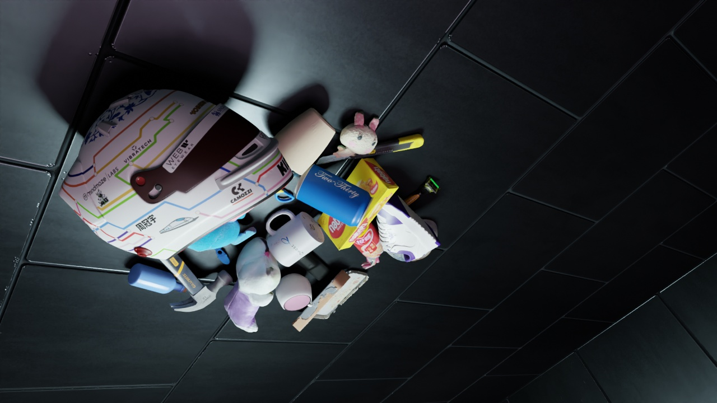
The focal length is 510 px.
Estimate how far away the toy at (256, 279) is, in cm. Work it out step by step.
Endpoints: (266, 241), (237, 327)
True size: about 20.6 cm
Apparent size = sqrt((266 - 237)^2 + (327 - 241)^2) = 91 px
Depth = focal length * true size / apparent size = 510 * 20.6 / 91 = 115.5 cm
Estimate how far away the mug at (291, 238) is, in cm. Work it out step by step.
Endpoints: (269, 251), (313, 218)
True size: about 12.1 cm
Apparent size = sqrt((313 - 269)^2 + (251 - 218)^2) = 55 px
Depth = focal length * true size / apparent size = 510 * 12.1 / 55 = 112.2 cm
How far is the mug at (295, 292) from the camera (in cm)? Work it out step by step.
Endpoints: (293, 273), (293, 310)
True size: about 9.6 cm
Apparent size = 310 - 273 = 37 px
Depth = focal length * true size / apparent size = 510 * 9.6 / 37 = 132.3 cm
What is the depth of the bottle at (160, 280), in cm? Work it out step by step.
Endpoints: (128, 273), (186, 290)
True size: about 13.2 cm
Apparent size = sqrt((186 - 128)^2 + (290 - 273)^2) = 60 px
Depth = focal length * true size / apparent size = 510 * 13.2 / 60 = 112.2 cm
